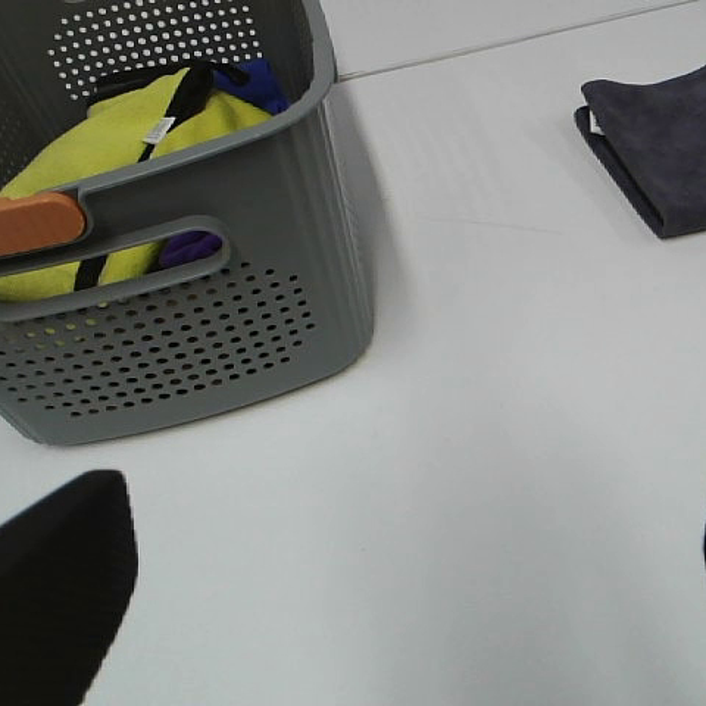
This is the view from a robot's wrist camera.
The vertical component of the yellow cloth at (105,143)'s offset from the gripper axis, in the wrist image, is 13 millimetres up.
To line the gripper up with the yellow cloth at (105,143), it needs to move 191 millimetres to the left.
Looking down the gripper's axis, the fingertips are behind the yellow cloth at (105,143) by 375 millimetres.
